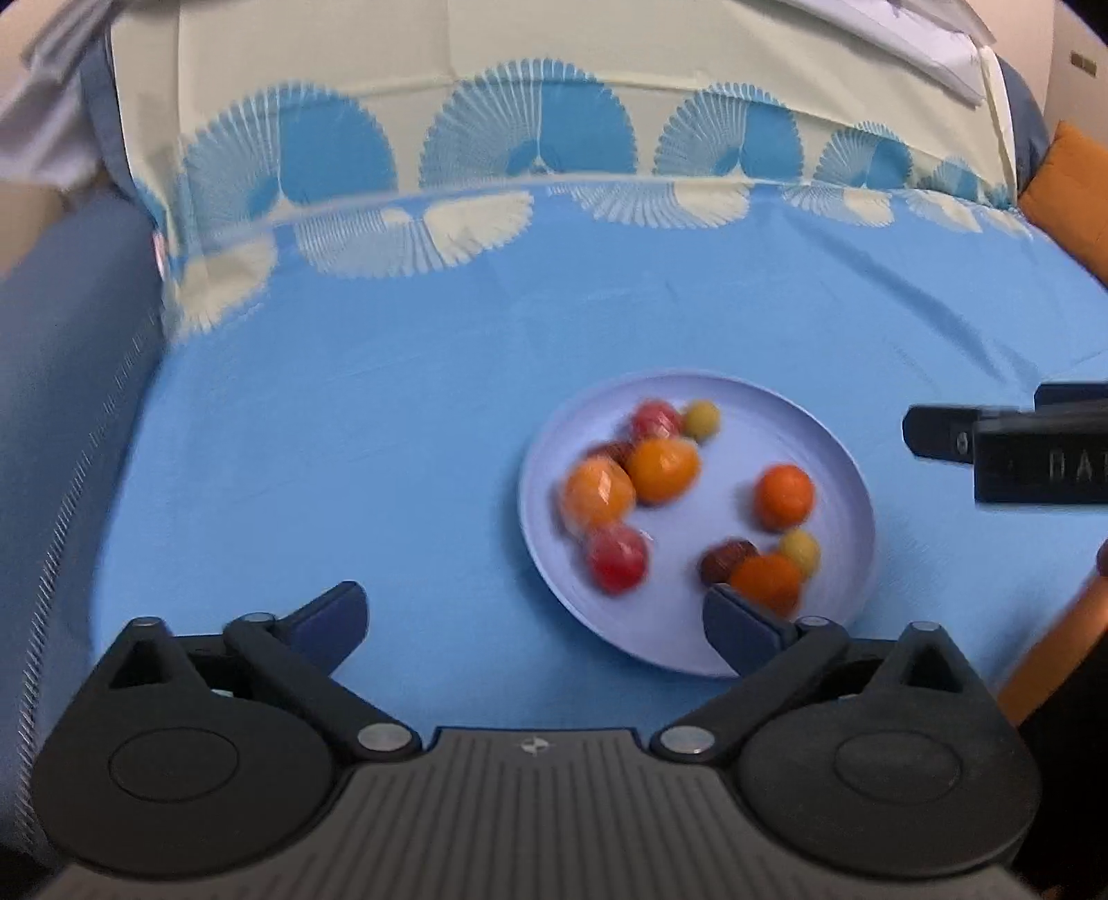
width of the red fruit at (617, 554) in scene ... 0.03m.
